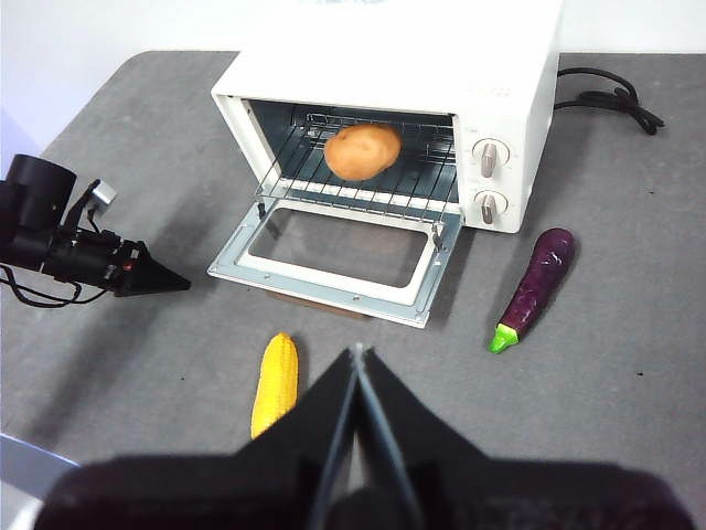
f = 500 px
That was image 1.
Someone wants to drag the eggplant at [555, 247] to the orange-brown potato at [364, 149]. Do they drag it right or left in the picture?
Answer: Left.
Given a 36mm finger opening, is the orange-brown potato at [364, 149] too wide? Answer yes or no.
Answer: Yes.
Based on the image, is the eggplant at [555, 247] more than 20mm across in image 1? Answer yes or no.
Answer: Yes.
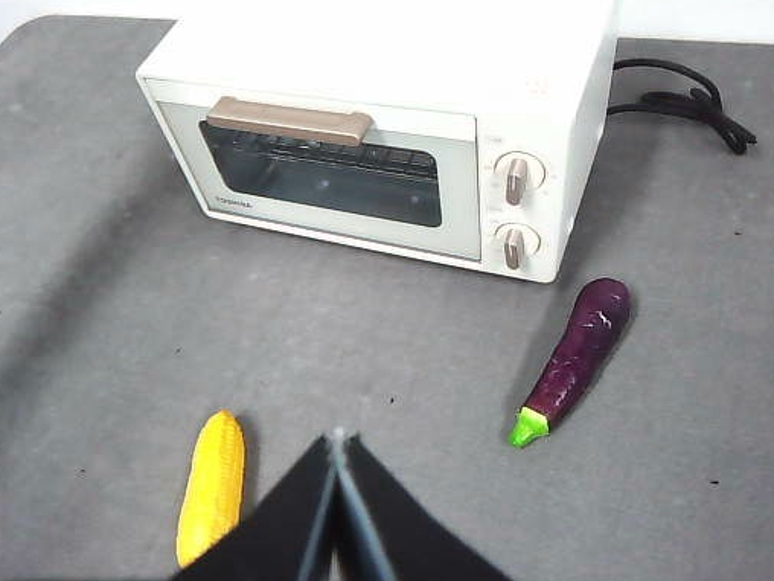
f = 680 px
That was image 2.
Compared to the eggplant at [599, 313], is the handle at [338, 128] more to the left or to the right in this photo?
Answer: Left.
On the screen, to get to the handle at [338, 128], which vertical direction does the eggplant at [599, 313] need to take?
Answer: Up.
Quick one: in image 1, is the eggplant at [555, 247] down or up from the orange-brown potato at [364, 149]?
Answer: Down.
